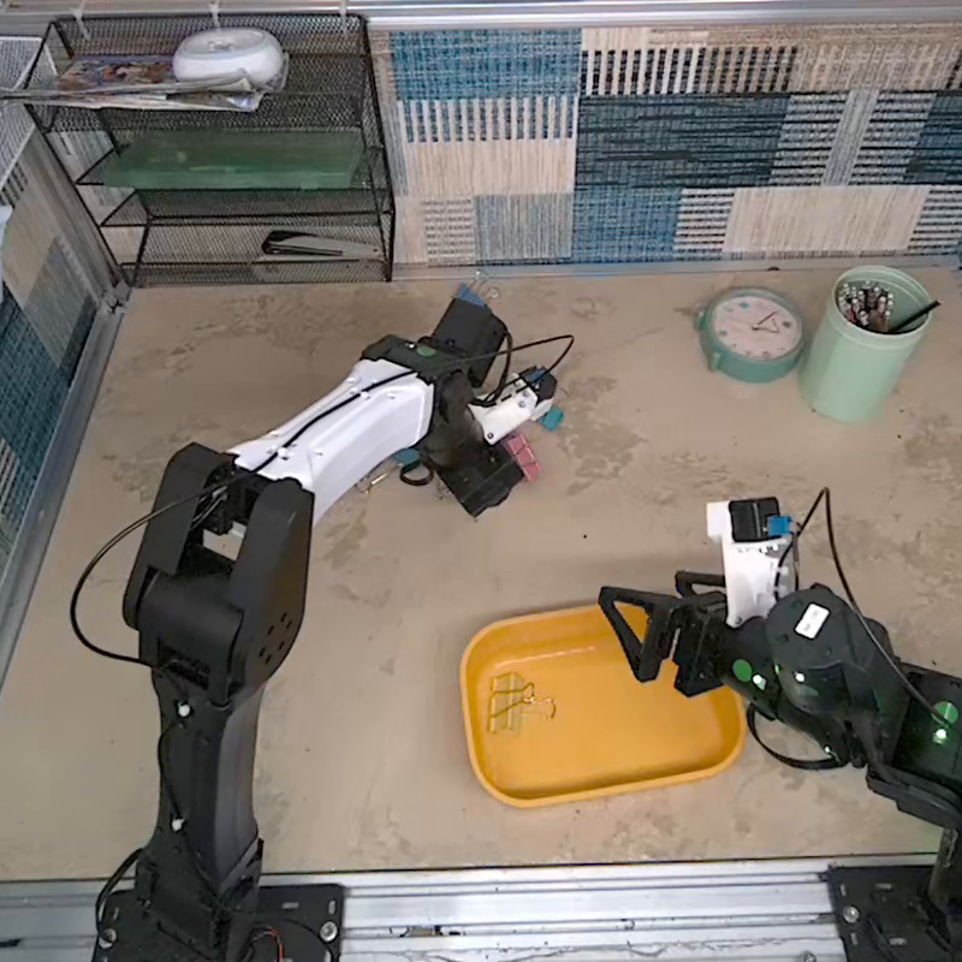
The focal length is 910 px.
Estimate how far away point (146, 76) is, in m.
0.940
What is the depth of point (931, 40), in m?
1.018
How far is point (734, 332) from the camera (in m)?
1.122
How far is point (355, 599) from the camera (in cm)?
93.9
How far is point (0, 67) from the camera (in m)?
0.968
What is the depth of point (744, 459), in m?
1.045
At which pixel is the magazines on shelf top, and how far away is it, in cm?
(136, 79), 93.3 cm
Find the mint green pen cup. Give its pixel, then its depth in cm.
(854, 374), 103.3 cm
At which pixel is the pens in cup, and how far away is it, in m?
(873, 308), 0.951 m
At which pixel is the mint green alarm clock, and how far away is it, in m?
(744, 334), 1.125 m
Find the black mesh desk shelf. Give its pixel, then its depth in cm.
(244, 149), 109.3 cm
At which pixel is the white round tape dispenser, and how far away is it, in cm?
(217, 58), 91.0 cm
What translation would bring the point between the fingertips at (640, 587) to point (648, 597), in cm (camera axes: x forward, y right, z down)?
-8.8, -0.6, -1.5
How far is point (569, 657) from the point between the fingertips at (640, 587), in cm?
17.6
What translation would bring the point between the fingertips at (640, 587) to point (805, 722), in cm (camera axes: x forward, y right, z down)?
-14.4, 9.1, 5.4
